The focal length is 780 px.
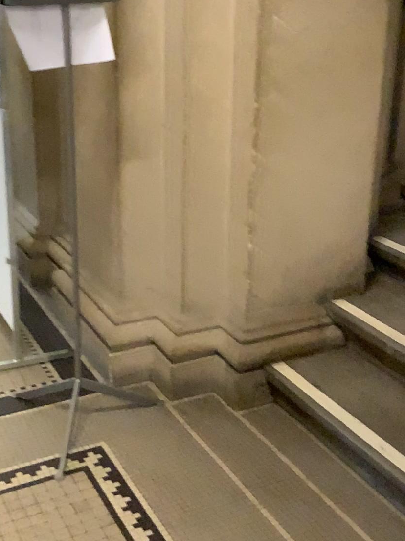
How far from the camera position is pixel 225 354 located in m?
2.90

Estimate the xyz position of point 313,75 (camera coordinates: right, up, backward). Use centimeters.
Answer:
(38, 67, -266)

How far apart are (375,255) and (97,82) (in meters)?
1.30

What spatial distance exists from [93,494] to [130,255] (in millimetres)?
897

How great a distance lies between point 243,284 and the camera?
2928 millimetres

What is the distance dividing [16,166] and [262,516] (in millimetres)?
1440

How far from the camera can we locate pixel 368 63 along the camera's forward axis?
2749mm

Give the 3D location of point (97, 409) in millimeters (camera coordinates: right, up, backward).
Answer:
(-377, -494, -2829)

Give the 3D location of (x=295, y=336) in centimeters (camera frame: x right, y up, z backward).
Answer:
(34, -24, -295)

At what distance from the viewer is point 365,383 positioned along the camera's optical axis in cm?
274

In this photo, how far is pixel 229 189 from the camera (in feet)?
9.26

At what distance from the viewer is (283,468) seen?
100 inches

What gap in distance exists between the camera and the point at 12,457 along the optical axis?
2.54 m

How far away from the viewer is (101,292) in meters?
3.00

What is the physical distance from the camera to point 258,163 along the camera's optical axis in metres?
2.70
